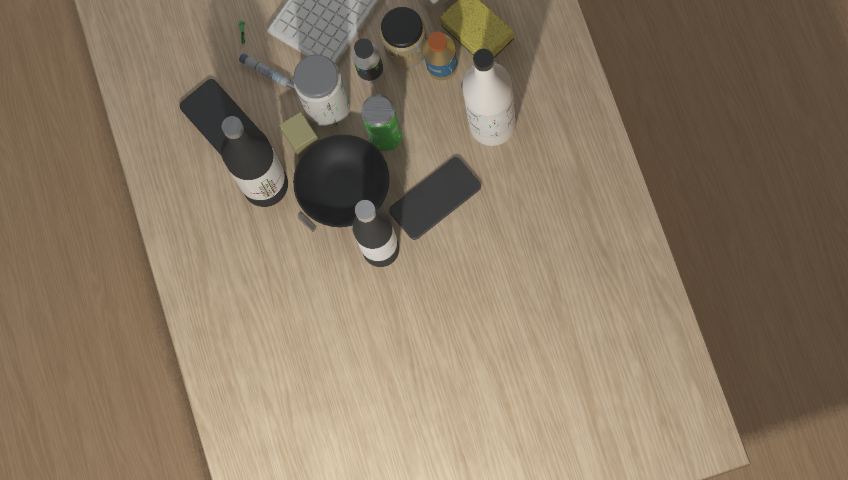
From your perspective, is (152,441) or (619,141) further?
(152,441)

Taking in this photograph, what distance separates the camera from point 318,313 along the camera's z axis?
115.09 inches

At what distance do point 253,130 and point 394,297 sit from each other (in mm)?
359

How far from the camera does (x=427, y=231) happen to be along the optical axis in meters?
2.942

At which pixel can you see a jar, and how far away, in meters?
(403,37), 2.926 meters

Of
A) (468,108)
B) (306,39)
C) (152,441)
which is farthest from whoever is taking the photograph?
(152,441)

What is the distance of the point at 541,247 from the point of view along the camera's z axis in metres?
2.922

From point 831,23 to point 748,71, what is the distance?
0.630 ft

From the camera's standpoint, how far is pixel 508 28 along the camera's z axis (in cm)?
298.7

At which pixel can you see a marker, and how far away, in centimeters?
(266, 71), 302.2 centimeters

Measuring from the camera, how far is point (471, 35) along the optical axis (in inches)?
117.67

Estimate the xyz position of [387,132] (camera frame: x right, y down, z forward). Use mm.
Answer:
(-58, -170, 2896)

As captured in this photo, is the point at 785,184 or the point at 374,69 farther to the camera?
the point at 785,184

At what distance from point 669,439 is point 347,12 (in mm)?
877

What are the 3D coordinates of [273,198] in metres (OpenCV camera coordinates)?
(-0.242, -0.067, 2.948)

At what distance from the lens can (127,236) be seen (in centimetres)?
361.6

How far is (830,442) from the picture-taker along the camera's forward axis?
133.90 inches

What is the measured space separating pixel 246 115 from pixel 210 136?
2.70 inches

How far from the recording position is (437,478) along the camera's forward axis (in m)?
2.839
